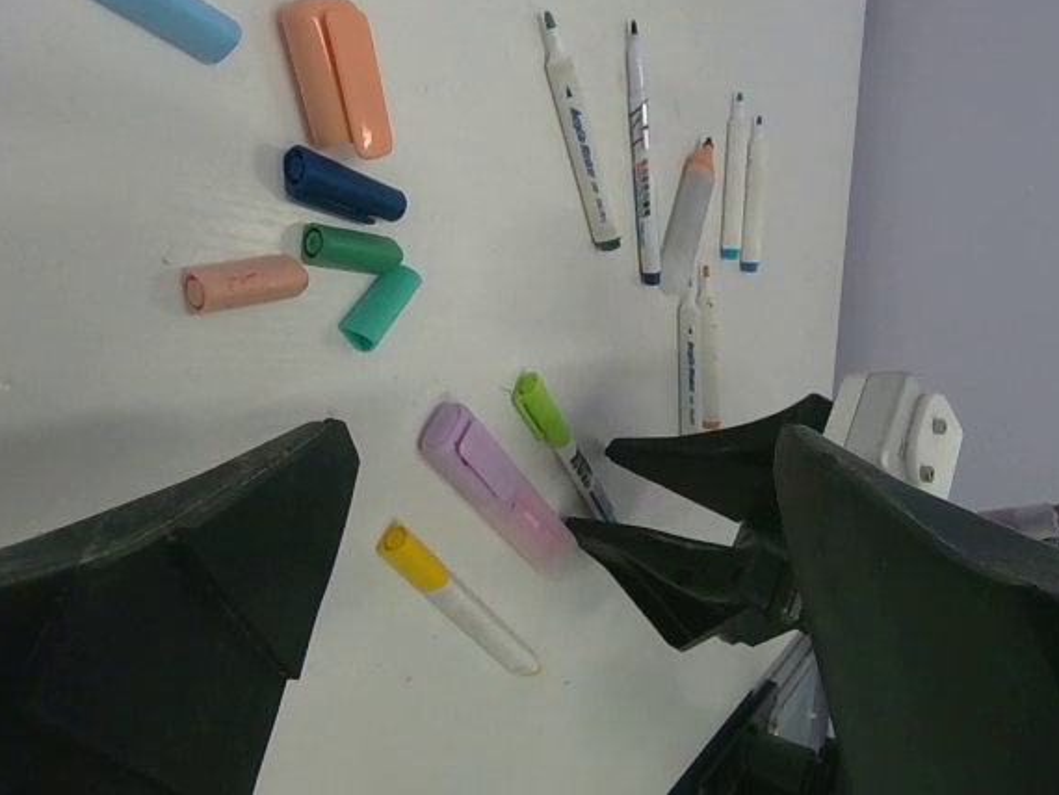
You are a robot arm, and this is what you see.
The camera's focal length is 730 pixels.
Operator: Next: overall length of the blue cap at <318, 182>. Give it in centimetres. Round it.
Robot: 4 centimetres
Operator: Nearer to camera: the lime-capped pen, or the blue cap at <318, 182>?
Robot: the blue cap
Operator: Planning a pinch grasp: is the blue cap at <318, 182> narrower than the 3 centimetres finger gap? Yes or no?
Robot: yes
